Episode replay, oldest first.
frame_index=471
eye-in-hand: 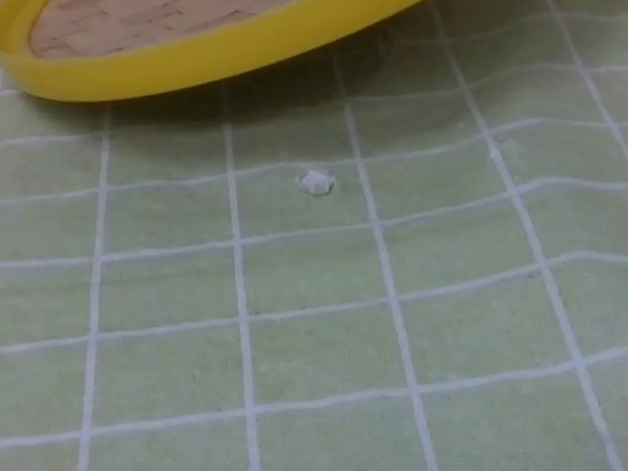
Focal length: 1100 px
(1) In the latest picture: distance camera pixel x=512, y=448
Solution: Roughly 29.8cm from the viewpoint.
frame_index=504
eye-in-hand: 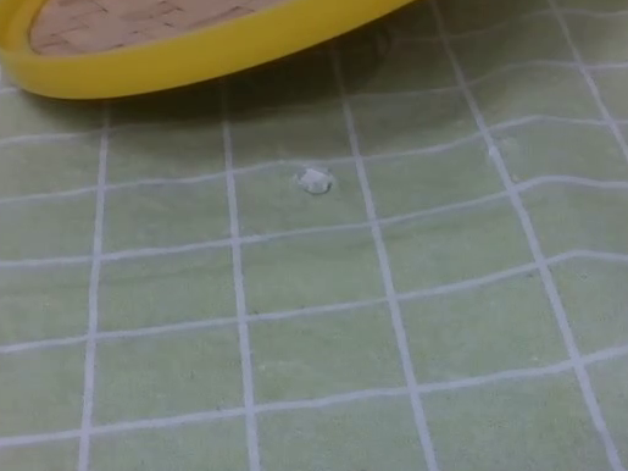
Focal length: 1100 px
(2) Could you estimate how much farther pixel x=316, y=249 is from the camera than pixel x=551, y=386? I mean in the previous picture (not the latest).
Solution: 5.5cm more distance.
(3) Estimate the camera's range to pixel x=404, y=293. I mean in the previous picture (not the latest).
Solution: Looks like 34.8cm.
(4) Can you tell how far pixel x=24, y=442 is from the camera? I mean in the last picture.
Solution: It's 31.1cm away.
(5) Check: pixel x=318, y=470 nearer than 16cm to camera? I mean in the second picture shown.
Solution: No
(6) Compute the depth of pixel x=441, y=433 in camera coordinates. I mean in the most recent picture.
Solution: 30.3cm, roughly.
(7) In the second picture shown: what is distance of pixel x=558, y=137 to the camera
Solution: Somewhere near 40.5cm.
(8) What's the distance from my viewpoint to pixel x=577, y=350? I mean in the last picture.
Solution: Around 32.2cm.
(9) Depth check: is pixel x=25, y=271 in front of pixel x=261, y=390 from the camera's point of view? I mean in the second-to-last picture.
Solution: No
